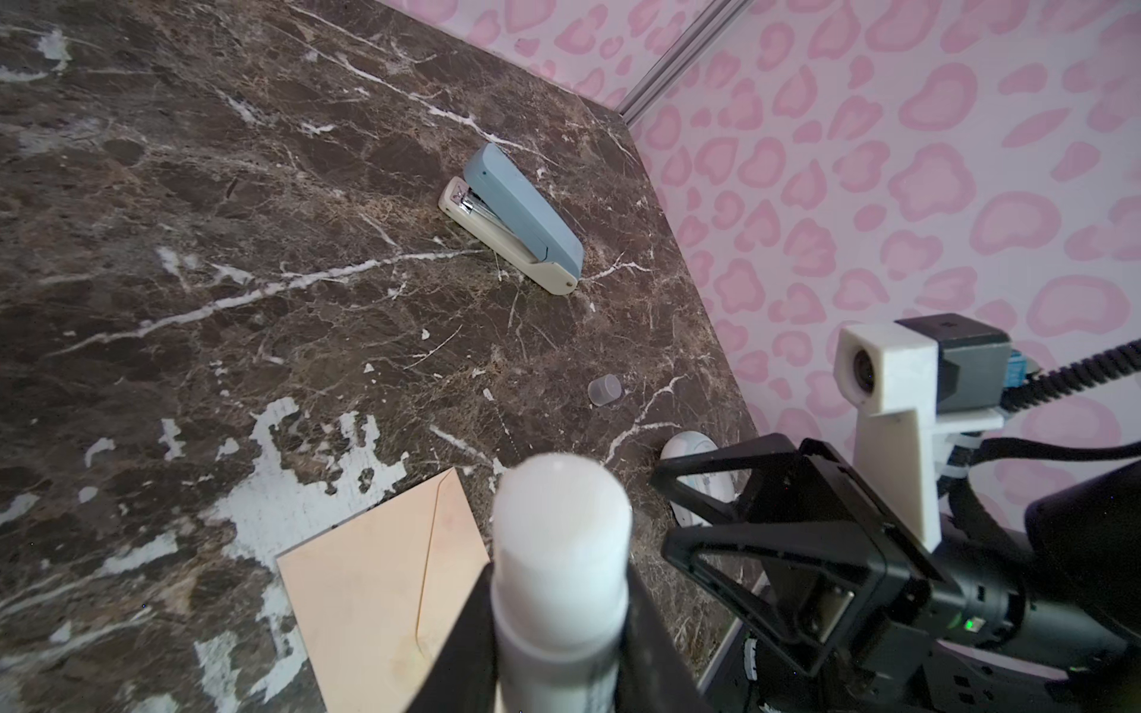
Using screen coordinates where y increases downward, is the dy needed to move a cursor from the stapler to the envelope negative or positive?
1: positive
2: negative
1
Which of the image's two halves, right or left, should you print if you want the envelope out of the print?
1: left
2: right
2
To tow the envelope closer to the centre of the photo, which side of it should the rope be tied to, left or right?
1: right
2: left
1
